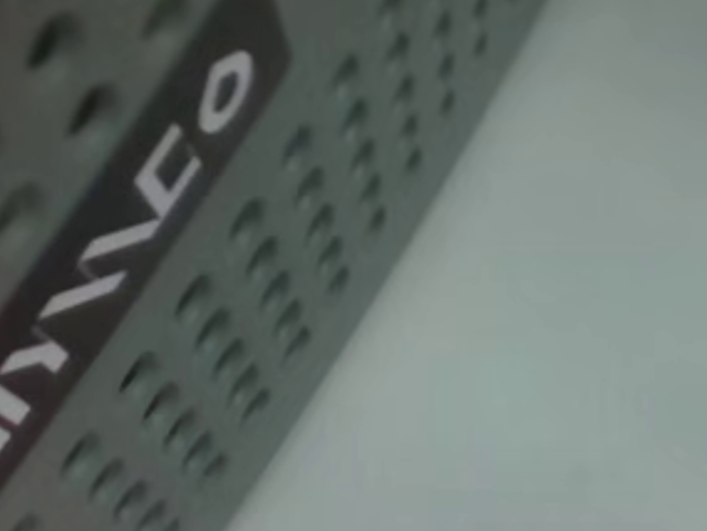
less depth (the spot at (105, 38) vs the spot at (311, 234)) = spot at (105, 38)
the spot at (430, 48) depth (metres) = 0.195
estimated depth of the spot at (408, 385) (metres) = 0.241
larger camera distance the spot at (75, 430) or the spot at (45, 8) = spot at (75, 430)
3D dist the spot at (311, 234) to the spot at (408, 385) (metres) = 0.056
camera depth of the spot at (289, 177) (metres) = 0.171
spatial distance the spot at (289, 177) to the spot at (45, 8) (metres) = 0.060
